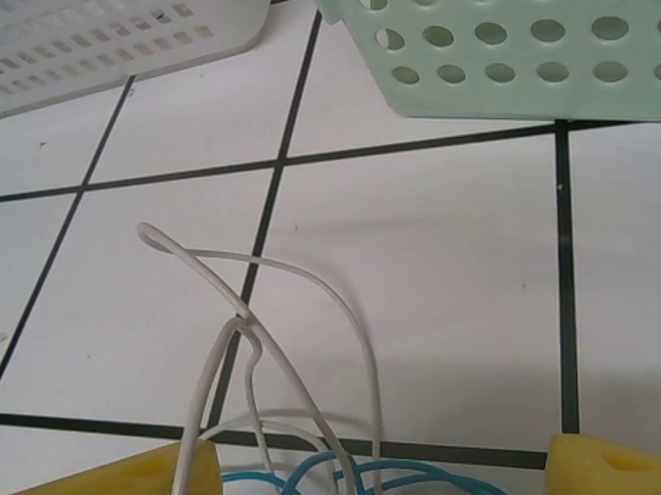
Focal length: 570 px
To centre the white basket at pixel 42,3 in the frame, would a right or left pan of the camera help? Left.
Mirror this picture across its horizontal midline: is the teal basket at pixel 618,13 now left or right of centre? Right.
